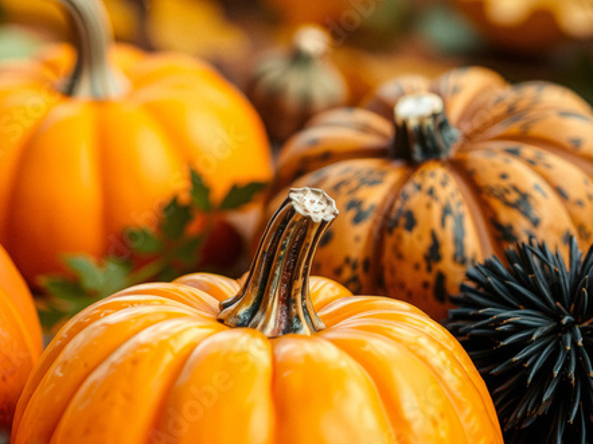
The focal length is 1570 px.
the green leafy sprig at x=139, y=248 camera range: 40.2 centimetres.
the pumpkin stem at x=284, y=269 z distance from camera: 31.9 centimetres.
range to point x=383, y=407: 30.8 centimetres.
point x=443, y=197 z distance from camera: 38.3 centimetres.
Euclidean the pumpkin stem at x=284, y=269–point x=443, y=197: 7.8 centimetres.
distance camera to point x=585, y=159: 39.1 centimetres.
true distance the green leafy sprig at x=139, y=248 to point x=55, y=109: 6.1 centimetres.
